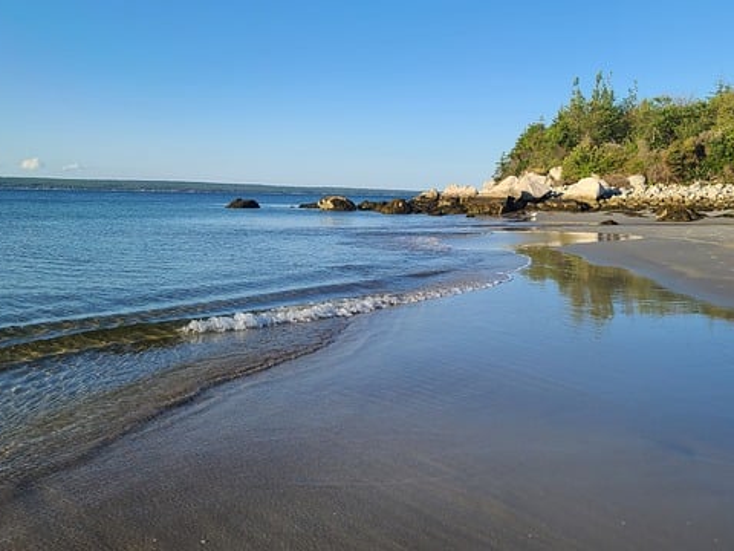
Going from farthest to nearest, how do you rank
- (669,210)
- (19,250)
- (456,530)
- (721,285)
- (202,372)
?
(669,210)
(19,250)
(721,285)
(202,372)
(456,530)

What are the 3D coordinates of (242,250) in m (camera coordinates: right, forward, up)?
(-4.47, 22.90, 0.91)

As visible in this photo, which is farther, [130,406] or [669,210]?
[669,210]

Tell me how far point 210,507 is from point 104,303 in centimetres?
869

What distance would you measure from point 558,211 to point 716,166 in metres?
21.5

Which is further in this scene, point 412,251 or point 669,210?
point 669,210

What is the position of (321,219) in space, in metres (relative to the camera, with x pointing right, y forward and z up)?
(-3.55, 50.20, 4.39)

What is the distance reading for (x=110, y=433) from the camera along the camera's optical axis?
208 inches

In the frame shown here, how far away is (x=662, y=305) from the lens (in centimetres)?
1078

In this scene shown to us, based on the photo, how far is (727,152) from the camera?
200ft

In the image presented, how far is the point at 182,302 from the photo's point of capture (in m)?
12.0

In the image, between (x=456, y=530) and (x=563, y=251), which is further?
(x=563, y=251)

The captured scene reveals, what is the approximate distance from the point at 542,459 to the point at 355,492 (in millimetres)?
1392

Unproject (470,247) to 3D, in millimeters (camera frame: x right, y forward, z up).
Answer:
(4065, 25084, 1114)

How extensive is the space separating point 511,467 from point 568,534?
0.96 metres

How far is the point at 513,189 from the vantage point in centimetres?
5875

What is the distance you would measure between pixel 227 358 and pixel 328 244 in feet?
61.8

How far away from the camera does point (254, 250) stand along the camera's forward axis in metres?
22.9

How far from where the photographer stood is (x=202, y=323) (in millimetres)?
9717

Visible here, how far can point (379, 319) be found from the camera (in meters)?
10.5

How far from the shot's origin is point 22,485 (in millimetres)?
4267

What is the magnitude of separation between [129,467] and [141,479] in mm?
275

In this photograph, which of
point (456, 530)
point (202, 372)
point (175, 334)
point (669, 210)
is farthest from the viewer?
point (669, 210)
